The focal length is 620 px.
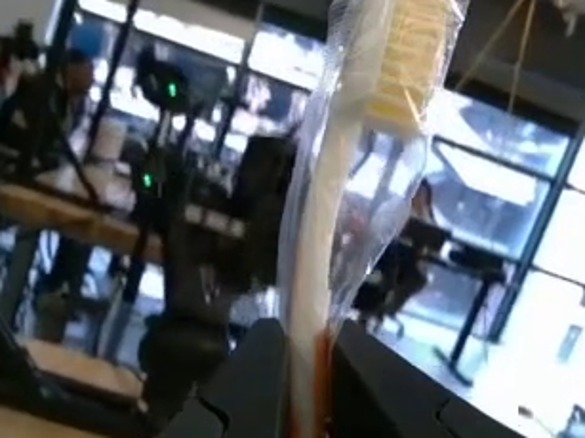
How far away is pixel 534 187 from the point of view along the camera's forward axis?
4586 millimetres

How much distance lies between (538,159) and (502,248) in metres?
0.686

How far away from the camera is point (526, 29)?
4403 millimetres

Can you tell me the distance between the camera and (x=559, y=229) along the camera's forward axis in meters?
4.636

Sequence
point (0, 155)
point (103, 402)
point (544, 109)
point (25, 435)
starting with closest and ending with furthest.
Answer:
point (25, 435) → point (103, 402) → point (0, 155) → point (544, 109)

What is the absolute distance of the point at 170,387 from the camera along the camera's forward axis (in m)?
0.650

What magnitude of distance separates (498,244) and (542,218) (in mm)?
362

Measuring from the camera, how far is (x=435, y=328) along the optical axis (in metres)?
4.552

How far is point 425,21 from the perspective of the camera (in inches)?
4.38

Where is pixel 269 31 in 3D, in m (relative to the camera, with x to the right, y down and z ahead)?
(-0.154, -1.206, 4.051)

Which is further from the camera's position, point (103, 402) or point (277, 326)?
point (103, 402)

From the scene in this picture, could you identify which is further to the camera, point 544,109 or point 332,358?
point 544,109

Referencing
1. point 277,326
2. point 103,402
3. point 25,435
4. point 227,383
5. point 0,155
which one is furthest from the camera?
point 0,155

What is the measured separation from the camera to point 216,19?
4.053 metres

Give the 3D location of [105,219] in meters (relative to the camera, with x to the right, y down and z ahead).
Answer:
(-0.494, 0.003, 1.616)

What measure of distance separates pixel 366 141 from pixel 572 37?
4.880m

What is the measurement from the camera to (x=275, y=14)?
4047mm

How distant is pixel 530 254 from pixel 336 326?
4.851 m

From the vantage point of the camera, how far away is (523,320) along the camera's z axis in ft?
15.281

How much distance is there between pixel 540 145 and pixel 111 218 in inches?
146.18

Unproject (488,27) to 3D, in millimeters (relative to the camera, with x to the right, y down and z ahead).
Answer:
(1344, -1315, 4408)

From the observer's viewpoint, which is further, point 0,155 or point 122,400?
point 0,155

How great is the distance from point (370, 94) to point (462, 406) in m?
0.056
